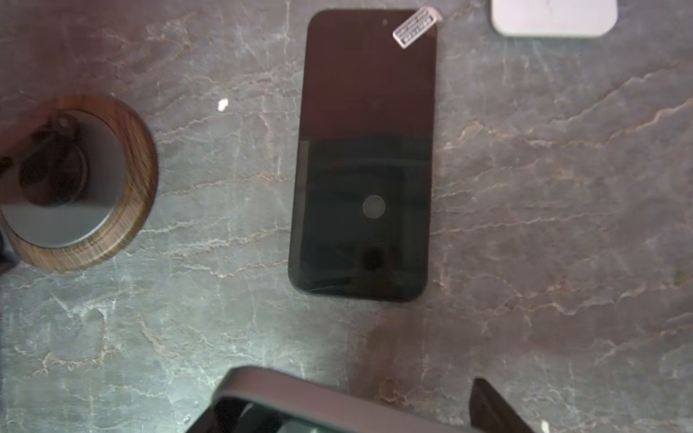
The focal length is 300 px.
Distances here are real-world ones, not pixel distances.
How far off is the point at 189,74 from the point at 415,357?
0.642 feet

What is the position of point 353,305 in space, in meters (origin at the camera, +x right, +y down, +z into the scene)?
(0.004, 0.044, 0.157)

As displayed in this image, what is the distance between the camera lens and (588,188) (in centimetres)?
15.8

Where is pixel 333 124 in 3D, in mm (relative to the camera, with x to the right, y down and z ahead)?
(-7, -47, 167)

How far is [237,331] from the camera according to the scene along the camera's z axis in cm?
15.9

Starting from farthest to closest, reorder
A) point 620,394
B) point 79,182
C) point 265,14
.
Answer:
point 265,14
point 79,182
point 620,394

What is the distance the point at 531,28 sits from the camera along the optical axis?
168mm

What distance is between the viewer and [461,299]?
0.154 m

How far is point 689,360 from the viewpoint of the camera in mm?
142

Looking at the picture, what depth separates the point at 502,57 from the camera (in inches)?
6.77

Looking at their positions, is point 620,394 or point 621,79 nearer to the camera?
point 620,394

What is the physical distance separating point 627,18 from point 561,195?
0.105m

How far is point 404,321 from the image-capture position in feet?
0.506

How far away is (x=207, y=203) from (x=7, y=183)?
0.103 m

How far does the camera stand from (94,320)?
165 mm

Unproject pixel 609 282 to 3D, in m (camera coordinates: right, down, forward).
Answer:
(0.135, 0.032, 0.150)

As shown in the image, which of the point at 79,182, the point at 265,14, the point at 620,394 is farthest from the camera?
the point at 265,14

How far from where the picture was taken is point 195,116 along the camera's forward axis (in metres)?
0.179

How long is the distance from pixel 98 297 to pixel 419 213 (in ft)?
0.586

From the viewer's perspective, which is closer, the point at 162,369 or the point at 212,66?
the point at 162,369

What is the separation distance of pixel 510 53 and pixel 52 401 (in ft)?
1.003

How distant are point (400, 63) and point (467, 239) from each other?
9.6cm

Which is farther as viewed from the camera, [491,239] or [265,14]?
[265,14]
